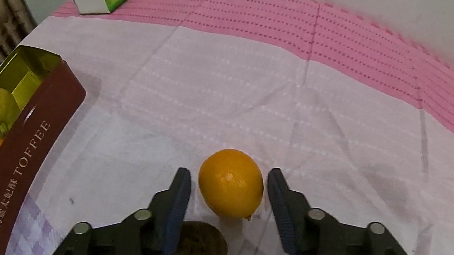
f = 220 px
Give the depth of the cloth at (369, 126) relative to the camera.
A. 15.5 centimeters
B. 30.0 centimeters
A
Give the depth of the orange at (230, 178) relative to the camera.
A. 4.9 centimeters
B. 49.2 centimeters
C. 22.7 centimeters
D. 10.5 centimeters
D
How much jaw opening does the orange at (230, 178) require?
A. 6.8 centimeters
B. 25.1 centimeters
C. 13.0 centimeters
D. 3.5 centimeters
D
